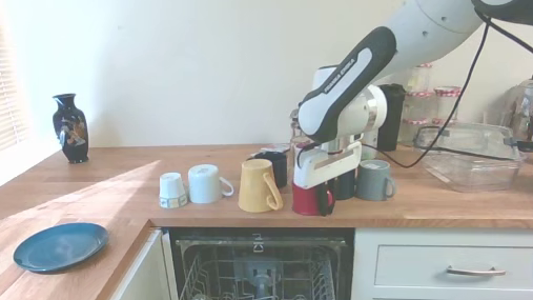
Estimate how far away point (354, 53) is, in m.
0.68
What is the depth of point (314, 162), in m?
0.91
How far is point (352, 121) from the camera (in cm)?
78.3
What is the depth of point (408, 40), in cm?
62.0
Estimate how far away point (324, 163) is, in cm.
93.9
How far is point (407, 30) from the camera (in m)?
0.62
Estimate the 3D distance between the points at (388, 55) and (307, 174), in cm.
32.8
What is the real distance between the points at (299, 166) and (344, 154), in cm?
13.8
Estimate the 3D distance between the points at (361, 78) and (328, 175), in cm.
31.7
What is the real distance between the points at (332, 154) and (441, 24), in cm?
38.2
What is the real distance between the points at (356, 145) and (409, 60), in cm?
35.5
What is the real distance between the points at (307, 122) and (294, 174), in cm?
16.8
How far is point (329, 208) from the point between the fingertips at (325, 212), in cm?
1.4
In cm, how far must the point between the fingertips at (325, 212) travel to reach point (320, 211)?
1.5
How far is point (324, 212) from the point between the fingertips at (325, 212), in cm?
1.6
